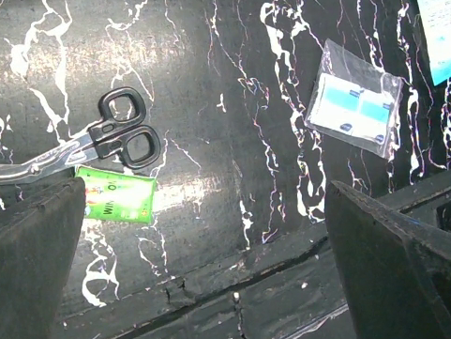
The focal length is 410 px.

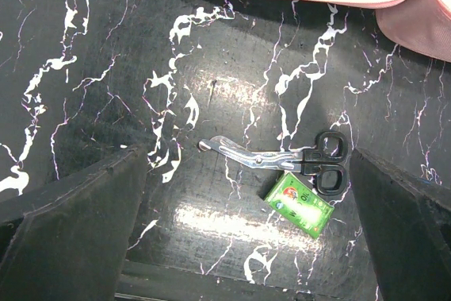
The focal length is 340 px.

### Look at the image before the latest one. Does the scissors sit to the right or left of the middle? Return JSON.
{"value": "left"}

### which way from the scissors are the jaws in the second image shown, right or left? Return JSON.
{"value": "left"}

